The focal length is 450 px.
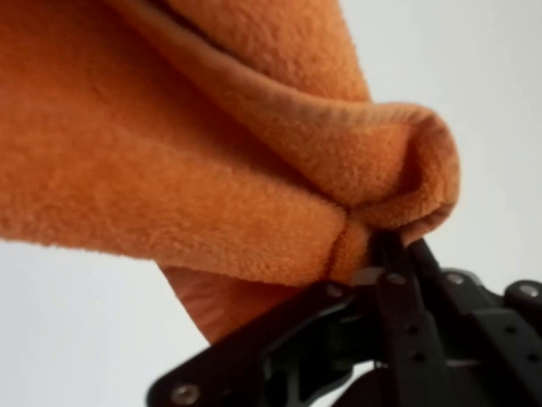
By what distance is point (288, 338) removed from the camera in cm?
10.0

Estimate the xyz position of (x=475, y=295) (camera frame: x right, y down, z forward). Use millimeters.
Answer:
(54, 24, 113)

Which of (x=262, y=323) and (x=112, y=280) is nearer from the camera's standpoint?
(x=262, y=323)

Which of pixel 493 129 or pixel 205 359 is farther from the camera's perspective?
pixel 493 129

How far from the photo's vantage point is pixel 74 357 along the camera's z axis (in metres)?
0.46

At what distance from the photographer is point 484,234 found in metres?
0.54

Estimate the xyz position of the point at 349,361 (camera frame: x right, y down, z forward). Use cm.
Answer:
(2.2, 4.4, 12.2)

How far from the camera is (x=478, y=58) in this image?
0.48 metres

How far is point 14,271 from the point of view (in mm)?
422

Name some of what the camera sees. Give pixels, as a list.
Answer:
- orange towel (183, 165)

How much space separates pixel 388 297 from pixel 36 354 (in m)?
0.44

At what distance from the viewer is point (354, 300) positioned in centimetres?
12.0

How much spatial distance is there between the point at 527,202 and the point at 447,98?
0.19m

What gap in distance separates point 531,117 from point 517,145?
0.04 m

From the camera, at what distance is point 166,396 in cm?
8.5

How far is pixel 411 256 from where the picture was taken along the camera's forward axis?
5.48 inches

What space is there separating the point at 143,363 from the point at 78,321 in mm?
79

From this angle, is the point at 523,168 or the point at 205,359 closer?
the point at 205,359
